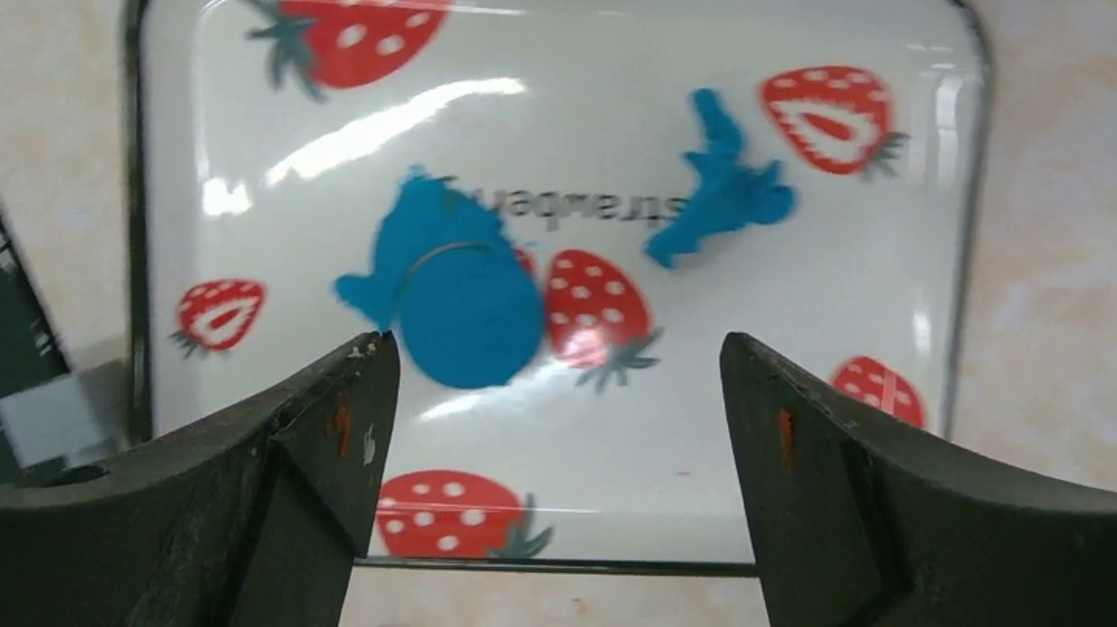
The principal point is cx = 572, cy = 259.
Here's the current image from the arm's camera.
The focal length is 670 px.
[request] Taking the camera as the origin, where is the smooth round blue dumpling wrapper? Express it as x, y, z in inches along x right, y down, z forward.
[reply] [-1.8, 0.6, 11.5]
